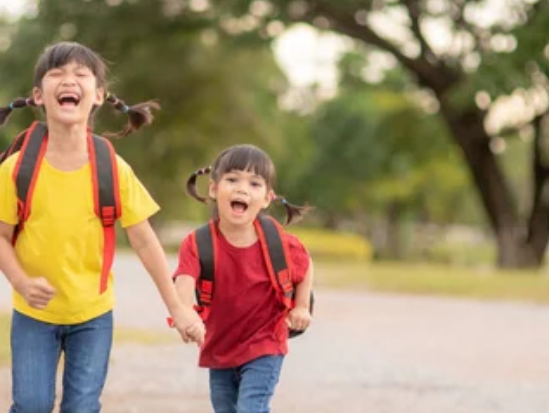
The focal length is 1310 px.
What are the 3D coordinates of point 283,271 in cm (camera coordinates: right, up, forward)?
(3, -24, 485)

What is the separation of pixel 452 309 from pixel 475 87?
674 cm

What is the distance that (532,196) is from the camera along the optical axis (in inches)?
1133

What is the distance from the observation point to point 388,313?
15525mm

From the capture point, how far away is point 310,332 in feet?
42.7

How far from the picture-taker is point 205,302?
4.84m

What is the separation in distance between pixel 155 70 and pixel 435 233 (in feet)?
131

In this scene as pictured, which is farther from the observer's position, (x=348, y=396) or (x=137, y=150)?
(x=137, y=150)

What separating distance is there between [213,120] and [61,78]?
4040cm

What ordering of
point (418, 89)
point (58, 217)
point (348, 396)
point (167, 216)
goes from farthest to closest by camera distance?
point (167, 216), point (418, 89), point (348, 396), point (58, 217)

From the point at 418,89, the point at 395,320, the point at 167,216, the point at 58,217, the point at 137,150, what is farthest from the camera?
the point at 167,216

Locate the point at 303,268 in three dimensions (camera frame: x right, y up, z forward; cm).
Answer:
(11, -23, 495)

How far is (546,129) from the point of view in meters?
29.1

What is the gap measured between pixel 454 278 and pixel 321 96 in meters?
49.6

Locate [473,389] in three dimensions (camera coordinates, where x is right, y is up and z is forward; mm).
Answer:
(1406, -1291, 9266)

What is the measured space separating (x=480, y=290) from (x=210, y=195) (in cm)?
1392

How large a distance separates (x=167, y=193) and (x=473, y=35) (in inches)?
1014

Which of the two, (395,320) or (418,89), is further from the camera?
(418,89)

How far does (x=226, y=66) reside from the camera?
144 ft

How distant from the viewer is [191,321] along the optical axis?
14.9ft

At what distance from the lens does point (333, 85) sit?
6234cm

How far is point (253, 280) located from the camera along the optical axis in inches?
190

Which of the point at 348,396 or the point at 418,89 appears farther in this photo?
the point at 418,89
